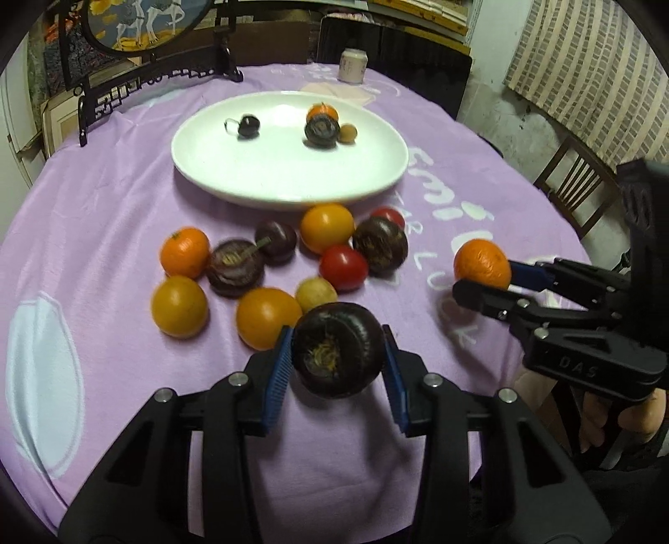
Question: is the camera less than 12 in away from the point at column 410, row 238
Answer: Yes

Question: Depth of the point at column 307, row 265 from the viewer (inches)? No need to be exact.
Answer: About 7 in

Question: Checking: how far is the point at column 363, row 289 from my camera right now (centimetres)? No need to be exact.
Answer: About 18 cm

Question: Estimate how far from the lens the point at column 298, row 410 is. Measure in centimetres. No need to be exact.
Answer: About 12 cm

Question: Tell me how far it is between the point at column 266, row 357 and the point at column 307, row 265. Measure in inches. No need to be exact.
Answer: About 4 in

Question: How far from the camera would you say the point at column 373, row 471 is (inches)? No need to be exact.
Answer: About 4 in

